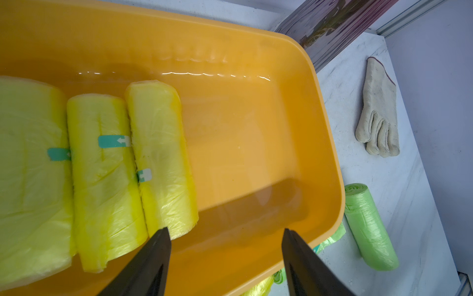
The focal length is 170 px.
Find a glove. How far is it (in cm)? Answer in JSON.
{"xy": [377, 128], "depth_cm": 38.5}
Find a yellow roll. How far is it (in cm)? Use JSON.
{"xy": [165, 175], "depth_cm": 15.1}
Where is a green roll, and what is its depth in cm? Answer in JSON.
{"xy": [372, 237], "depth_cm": 28.1}
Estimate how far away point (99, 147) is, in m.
0.133
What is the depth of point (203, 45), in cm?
19.4
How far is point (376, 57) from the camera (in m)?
0.472
